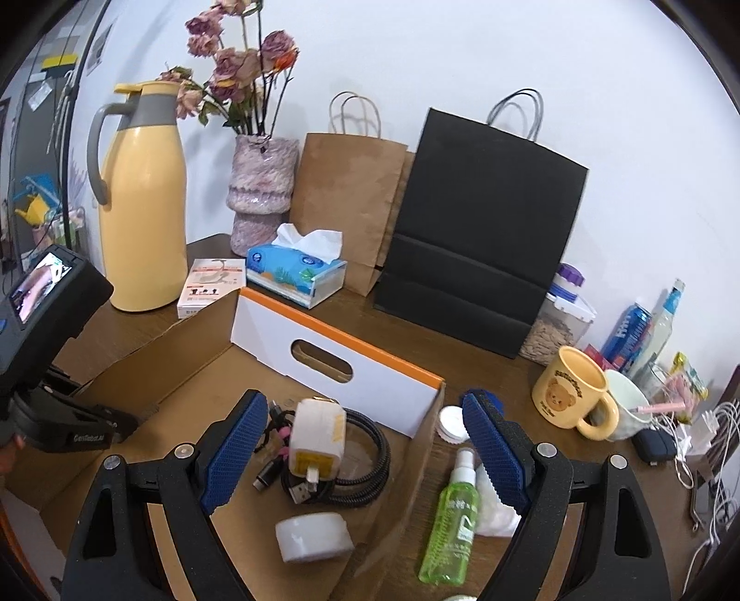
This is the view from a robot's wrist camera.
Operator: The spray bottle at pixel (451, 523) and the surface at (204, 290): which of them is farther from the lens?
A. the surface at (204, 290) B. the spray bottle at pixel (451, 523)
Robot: A
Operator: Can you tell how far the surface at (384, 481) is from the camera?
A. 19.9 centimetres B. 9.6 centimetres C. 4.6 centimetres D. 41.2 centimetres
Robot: A
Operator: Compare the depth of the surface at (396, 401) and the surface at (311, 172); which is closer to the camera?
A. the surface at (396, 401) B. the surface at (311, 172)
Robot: A
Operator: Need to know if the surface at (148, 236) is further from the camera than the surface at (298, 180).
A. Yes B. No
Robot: B
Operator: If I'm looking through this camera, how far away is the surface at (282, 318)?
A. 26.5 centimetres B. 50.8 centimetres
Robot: A
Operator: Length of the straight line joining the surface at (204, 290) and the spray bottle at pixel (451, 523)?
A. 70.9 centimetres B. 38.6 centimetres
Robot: B
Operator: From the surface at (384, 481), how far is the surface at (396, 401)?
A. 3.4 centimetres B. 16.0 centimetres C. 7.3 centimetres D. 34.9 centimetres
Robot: C
